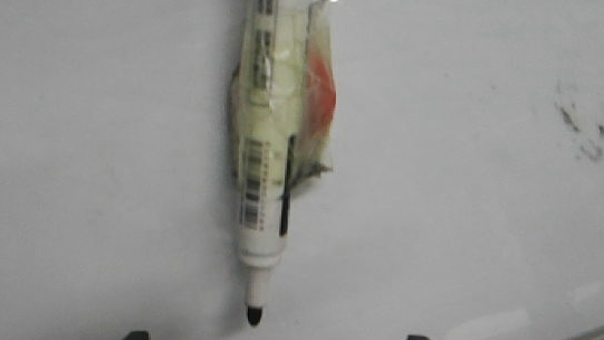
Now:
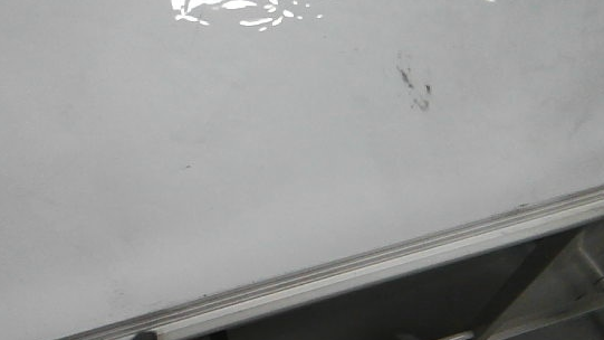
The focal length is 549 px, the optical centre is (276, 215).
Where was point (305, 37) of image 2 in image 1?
[416, 78]
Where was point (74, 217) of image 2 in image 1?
out of view
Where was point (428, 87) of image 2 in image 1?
[601, 129]
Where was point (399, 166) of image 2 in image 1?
[556, 239]
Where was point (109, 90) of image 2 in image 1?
[146, 180]
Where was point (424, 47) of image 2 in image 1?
[597, 72]
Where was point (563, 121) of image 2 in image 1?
out of view
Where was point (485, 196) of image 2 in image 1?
out of view
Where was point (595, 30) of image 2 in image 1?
out of view
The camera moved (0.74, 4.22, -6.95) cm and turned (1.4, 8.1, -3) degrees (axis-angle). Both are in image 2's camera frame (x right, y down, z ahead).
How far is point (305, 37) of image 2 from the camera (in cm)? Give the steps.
In image 1: (416, 78)
Lens distortion: small
Without the rotation = (416, 78) rotated by (-1.4, -8.1, 3) degrees = (342, 101)
Shift in y = 101 - 37 = 64 px
Pixels from centre = 101 - 215 = -114 px
Depth = (focal length × move down - pixels from centre × move ahead) / shift = (549 × 4.22 - (-114) × (-6.95)) / 64 = (2316.78 - 792.3) / 64 = 1524.48 / 64 = 23.8 cm
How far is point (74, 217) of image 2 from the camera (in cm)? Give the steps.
In image 1: out of view, so can't triangulate
Depth ≈ 24.1 cm
